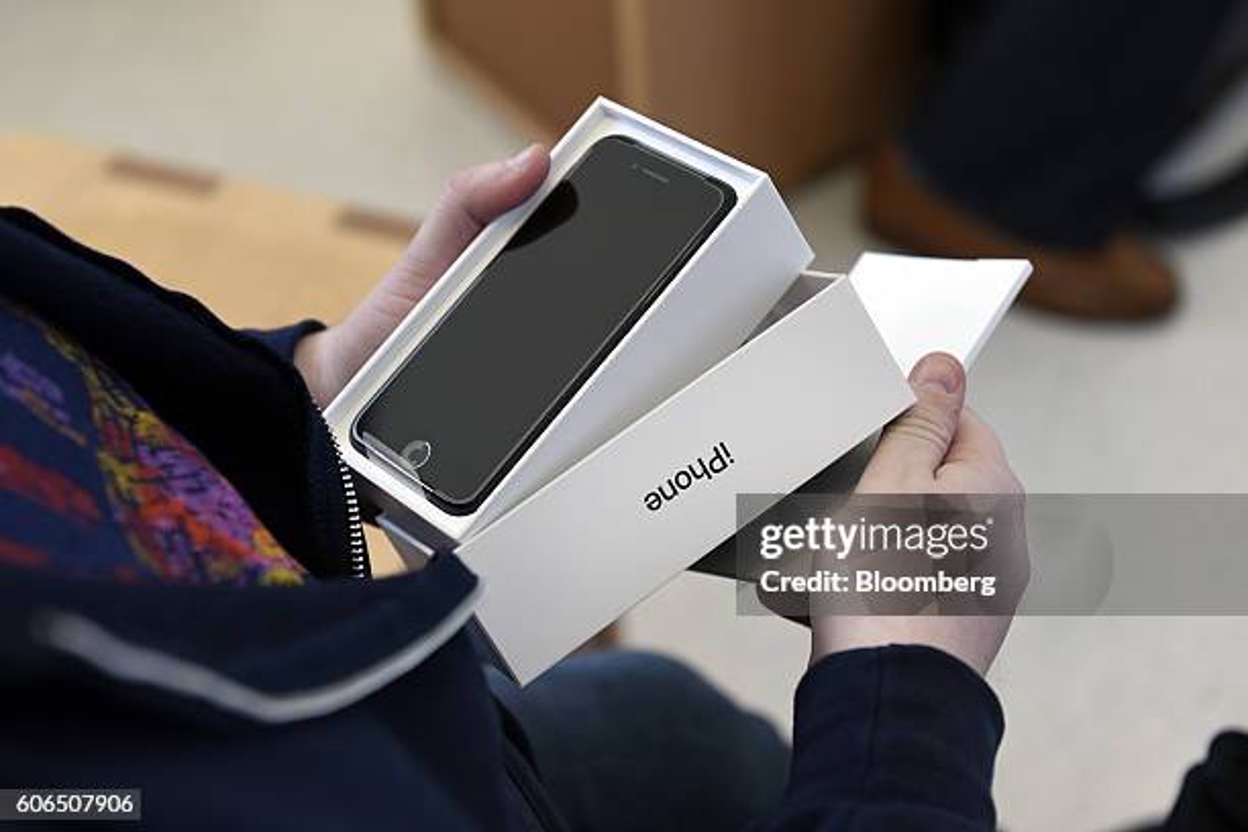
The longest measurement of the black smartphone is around 5.7 inches.
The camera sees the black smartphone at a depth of 32.5 inches.
